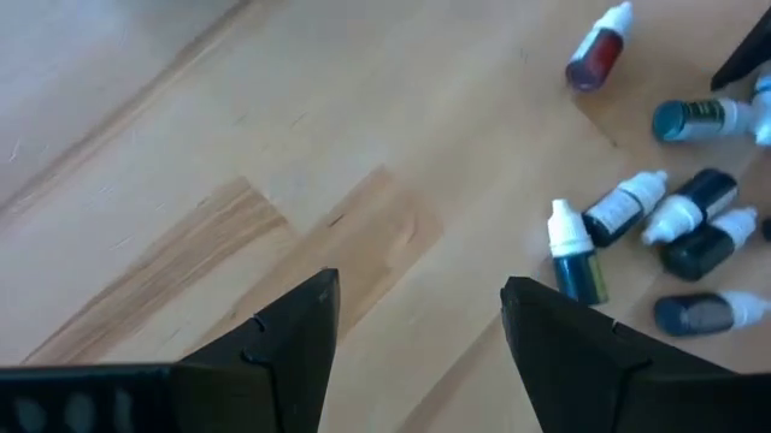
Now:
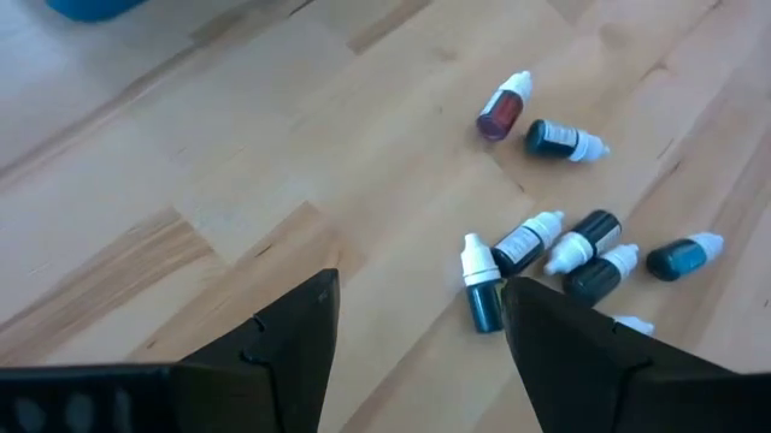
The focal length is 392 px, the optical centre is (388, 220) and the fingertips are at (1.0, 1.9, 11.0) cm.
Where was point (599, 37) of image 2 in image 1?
out of view
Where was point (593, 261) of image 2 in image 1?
[701, 228]
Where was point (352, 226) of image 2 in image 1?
[427, 193]
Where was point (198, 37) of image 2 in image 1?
out of view
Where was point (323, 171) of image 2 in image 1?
[394, 133]
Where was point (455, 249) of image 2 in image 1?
[541, 215]
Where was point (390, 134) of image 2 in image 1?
[469, 88]
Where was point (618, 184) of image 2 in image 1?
[733, 136]
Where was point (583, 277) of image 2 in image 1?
[688, 246]
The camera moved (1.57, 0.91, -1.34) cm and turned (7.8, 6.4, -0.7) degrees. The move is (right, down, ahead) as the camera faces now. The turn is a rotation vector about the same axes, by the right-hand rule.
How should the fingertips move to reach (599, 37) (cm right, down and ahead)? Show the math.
Same point in image 1: out of view, so can't triangulate
Depth by eye ~ 26.7 cm
Right of the camera ~ 14.6 cm
Down from the camera ~ -12.7 cm
Offset = (right, down, depth) - fingertips = (14.6, -12.7, 26.7) - (1.0, 1.9, 11.0) = (13.6, -14.6, 15.7) cm
Between the fingers? no
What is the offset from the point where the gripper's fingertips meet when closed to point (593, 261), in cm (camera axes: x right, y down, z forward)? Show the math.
Same point in image 1: (701, 228)
Lens distortion: small
Without the rotation = (701, 228) rotated by (-7.8, -6.4, 0.7) degrees = (638, 283)
Parallax in x = 638 - 593 = 45 px
Pixels from centre = 638 - 388 = 250 px
Depth = (focal length * move right - pixels from centre * move ahead) / parallax = (392 * 1.57 - 250 * (-1.34)) / 45 = (615.44 - (-335)) / 45 = 950.44 / 45 = 21.1 cm
Right of the camera = (x - centre x) * depth / focal length = (593 - 388) * 21.1 / 392 = 11.0 cm
Down from the camera = (y - centre y) * depth / focal length = (261 - 220) * 21.1 / 392 = 2.2 cm
Offset = (right, down, depth) - fingertips = (11.0, 2.2, 21.1) - (1.0, 1.9, 11.0) = (10.0, 0.3, 10.1) cm
Between the fingers? no
